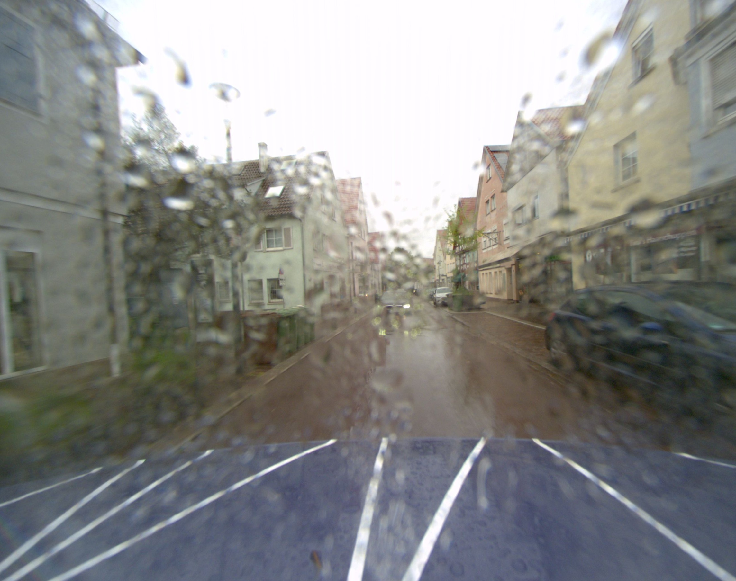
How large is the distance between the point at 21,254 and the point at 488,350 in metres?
8.89

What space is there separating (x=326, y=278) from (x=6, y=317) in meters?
15.9

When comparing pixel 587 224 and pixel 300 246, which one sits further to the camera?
pixel 300 246

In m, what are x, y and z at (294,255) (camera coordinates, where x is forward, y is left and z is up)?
(17.65, 4.28, 2.06)

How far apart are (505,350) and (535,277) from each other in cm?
1489

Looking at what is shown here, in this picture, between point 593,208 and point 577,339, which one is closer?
point 577,339

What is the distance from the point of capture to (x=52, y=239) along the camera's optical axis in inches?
199

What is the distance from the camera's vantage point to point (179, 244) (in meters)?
8.86

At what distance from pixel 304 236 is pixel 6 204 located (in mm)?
13178

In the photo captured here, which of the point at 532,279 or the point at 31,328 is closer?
the point at 31,328

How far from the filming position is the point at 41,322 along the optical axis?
4885 millimetres

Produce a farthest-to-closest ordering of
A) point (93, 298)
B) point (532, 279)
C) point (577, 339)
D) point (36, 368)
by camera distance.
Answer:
point (532, 279), point (93, 298), point (36, 368), point (577, 339)

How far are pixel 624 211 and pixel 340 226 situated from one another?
61.9 feet

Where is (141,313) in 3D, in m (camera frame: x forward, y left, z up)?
(9.42, 6.89, -0.71)

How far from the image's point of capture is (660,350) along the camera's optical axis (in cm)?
289

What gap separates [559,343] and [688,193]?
19.8 ft

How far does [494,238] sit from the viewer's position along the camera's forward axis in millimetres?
24009

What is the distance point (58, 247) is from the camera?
16.8 ft

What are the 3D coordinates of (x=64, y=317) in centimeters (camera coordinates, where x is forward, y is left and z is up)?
(516, 498, -44)

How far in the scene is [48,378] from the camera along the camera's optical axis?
4913mm

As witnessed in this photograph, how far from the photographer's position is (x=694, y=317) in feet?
12.7

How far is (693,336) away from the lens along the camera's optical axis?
9.17ft

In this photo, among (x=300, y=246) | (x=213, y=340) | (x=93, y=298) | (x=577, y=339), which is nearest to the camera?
(x=577, y=339)
